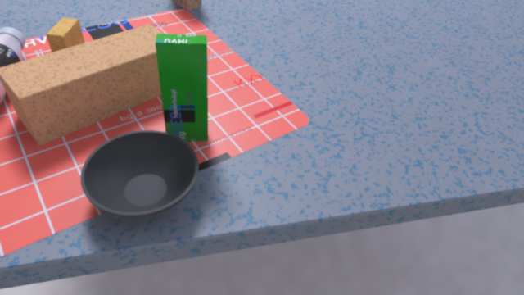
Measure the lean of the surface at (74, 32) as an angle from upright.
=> 0°.
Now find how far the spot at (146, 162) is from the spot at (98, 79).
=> 9.7 cm.
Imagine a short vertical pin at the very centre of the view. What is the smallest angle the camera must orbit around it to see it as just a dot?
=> 46°.
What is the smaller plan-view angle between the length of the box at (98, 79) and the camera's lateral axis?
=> 44°.
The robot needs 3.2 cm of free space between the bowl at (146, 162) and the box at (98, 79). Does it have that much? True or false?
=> True.
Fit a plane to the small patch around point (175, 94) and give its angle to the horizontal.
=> 90°.
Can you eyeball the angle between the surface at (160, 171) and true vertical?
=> 62°.
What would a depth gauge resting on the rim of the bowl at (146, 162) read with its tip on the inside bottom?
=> 2.8 cm.
